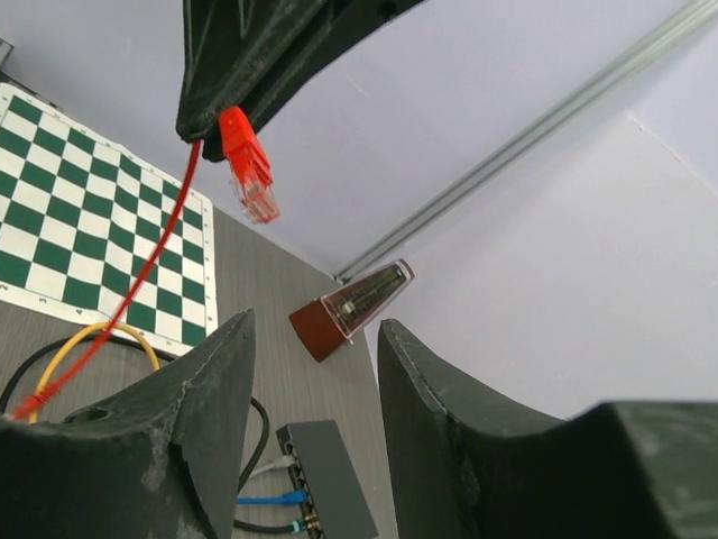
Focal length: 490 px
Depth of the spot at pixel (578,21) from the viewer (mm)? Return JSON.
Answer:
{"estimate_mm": 781}
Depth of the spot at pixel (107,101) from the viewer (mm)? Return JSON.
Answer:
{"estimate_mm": 723}
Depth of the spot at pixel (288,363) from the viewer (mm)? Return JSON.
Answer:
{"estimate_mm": 726}
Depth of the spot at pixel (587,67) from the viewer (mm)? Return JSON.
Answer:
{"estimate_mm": 845}
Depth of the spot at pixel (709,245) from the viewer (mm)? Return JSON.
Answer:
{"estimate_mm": 681}
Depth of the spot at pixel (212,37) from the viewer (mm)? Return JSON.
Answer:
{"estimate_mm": 165}
